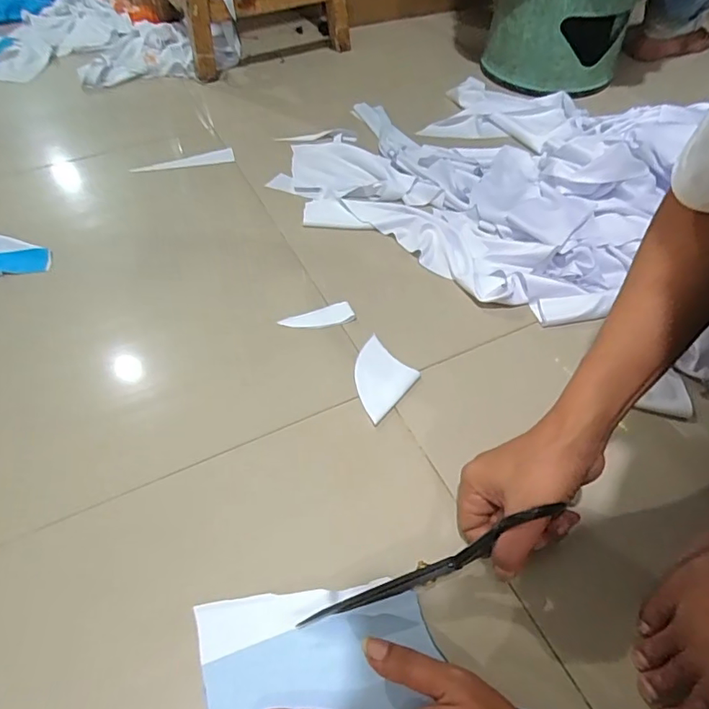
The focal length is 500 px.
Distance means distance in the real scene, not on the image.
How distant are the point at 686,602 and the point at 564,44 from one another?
88.0cm

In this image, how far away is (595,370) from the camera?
14.80 inches

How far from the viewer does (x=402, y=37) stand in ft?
3.61

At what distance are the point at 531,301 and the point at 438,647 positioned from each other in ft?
1.27

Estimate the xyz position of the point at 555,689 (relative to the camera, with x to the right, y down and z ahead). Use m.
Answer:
(0.146, 0.244, 0.365)

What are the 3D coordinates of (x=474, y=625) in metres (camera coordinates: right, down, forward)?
(0.094, 0.211, 0.392)

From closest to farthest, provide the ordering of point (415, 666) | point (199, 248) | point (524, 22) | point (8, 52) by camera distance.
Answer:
point (415, 666) → point (199, 248) → point (524, 22) → point (8, 52)

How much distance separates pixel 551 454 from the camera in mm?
368

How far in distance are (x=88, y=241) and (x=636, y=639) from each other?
0.73m

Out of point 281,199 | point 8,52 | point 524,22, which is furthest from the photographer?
point 8,52

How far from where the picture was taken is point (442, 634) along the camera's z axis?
0.39 meters

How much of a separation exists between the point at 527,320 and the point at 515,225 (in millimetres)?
147

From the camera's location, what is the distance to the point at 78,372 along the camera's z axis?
2.058 feet

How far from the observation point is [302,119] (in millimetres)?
871

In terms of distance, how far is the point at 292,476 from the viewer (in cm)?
46.6

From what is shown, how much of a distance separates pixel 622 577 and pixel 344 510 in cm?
24.0

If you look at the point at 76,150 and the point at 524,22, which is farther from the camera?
the point at 524,22

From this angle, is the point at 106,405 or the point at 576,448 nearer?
the point at 576,448

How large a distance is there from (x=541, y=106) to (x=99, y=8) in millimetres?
939

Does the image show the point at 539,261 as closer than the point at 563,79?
Yes

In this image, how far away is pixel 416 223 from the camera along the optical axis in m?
0.68

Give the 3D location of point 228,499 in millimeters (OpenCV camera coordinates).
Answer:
(-112, 129, 446)

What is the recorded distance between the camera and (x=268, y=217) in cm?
69.8
